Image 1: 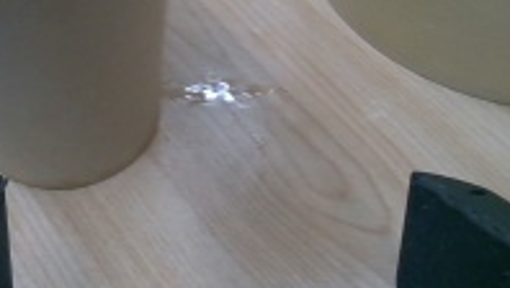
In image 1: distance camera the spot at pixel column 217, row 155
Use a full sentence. The image puts the spot at pixel column 217, row 155 at a depth of 0.155 m.
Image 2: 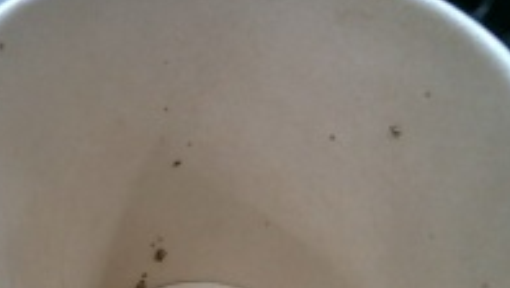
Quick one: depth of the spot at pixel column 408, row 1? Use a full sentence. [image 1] From the look of it, the spot at pixel column 408, row 1 is 0.164 m from the camera.
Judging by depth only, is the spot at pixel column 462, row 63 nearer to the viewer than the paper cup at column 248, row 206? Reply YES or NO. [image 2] YES
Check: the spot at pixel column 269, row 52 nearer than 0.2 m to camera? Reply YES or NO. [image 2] YES
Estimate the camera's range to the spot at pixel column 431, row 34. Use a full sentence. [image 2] Relative to the camera, the spot at pixel column 431, row 34 sits at a depth of 0.092 m.
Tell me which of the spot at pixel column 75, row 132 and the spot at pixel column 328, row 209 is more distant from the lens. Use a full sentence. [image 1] Between the spot at pixel column 75, row 132 and the spot at pixel column 328, row 209, the object deeper in the scene is the spot at pixel column 328, row 209.
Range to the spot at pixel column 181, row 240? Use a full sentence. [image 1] In camera coordinates, the spot at pixel column 181, row 240 has a depth of 0.139 m.
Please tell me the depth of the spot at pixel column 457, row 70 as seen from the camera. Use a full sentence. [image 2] The depth of the spot at pixel column 457, row 70 is 0.090 m.
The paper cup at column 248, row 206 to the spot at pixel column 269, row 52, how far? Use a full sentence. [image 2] The distance from the paper cup at column 248, row 206 to the spot at pixel column 269, row 52 is 0.049 m.
